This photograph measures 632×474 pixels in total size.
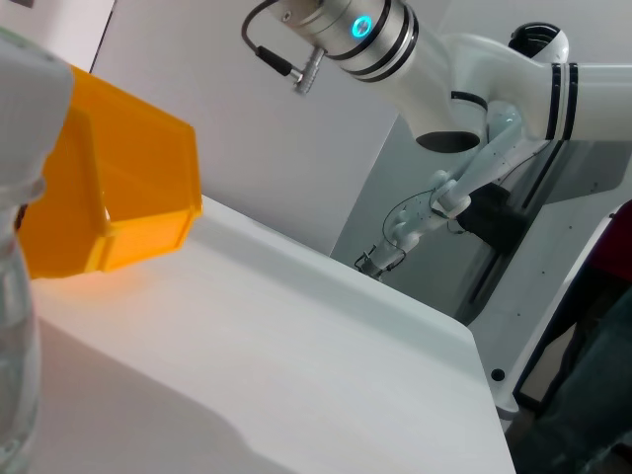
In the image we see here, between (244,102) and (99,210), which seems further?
(244,102)

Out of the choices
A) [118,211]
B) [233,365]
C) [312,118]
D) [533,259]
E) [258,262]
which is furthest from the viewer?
[533,259]

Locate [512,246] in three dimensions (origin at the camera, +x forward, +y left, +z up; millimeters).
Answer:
(1987, -666, -22)

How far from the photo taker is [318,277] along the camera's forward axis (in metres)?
0.682

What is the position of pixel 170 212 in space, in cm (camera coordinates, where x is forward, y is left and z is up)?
(44.7, 10.3, 2.0)

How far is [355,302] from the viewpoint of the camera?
2.158 feet

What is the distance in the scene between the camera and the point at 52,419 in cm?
28.8

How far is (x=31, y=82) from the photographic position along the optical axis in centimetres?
7.7

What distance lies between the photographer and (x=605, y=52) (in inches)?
84.96

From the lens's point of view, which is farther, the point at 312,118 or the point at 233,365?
the point at 312,118

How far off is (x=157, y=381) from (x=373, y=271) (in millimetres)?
1711

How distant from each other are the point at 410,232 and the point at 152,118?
4.971ft

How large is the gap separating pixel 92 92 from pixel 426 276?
6.255 ft

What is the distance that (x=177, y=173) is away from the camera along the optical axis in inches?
19.45

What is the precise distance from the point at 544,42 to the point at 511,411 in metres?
1.186

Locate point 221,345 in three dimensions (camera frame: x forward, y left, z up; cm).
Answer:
(43.1, 6.3, -7.6)

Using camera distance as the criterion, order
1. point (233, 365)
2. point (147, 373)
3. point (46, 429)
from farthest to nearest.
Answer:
point (233, 365) > point (147, 373) > point (46, 429)

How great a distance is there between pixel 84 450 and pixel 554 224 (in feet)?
6.143

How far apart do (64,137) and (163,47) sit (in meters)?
0.479

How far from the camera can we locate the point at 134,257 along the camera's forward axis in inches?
16.66

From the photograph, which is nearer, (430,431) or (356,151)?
(430,431)

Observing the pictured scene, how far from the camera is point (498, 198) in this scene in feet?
6.501

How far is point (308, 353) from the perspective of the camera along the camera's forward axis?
1.587 ft
